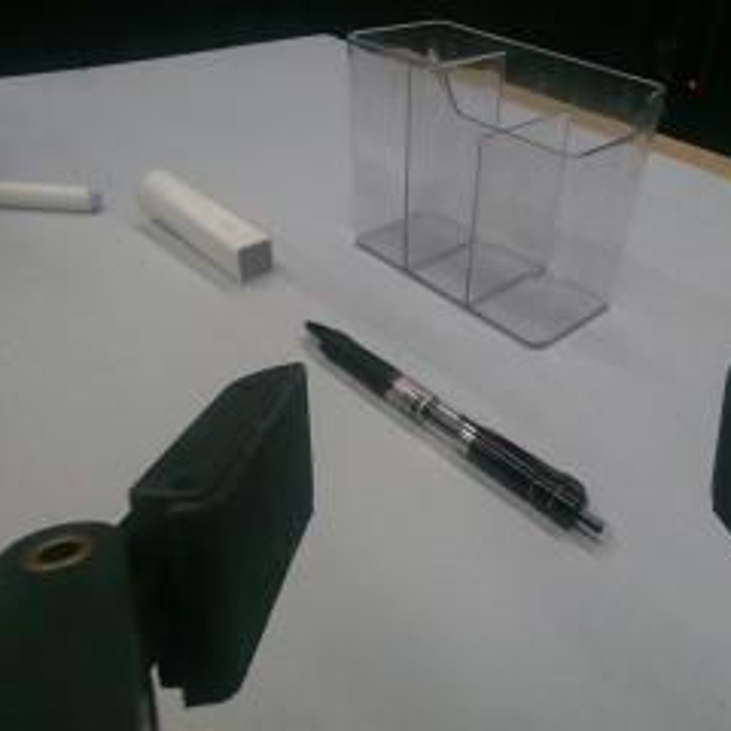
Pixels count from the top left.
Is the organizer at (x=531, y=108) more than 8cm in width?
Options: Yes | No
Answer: Yes
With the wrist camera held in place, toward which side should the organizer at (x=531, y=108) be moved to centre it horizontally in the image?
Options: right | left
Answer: left
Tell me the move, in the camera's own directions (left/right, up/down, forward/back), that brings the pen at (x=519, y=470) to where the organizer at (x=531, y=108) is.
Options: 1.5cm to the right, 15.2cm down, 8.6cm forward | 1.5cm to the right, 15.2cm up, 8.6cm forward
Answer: 1.5cm to the right, 15.2cm up, 8.6cm forward
